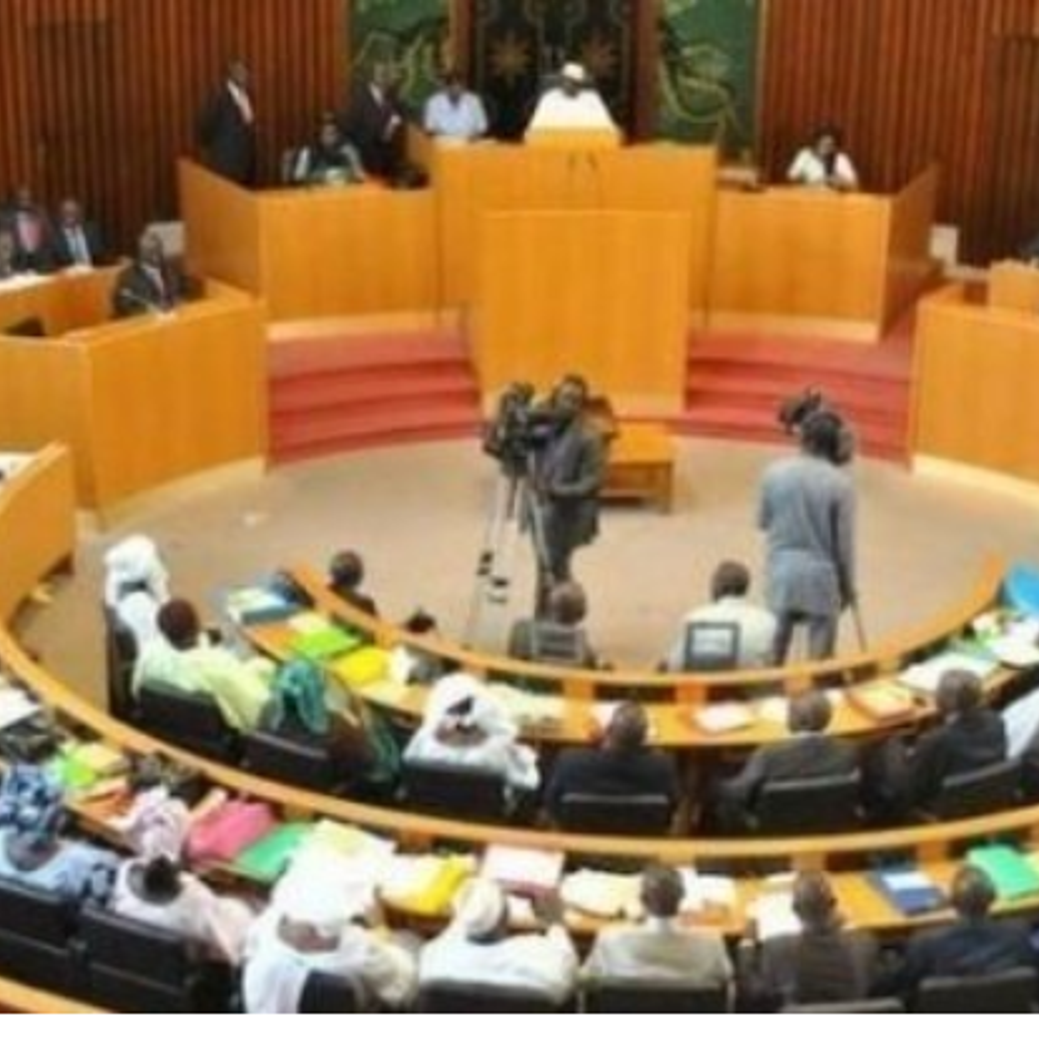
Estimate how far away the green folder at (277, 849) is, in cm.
747.7
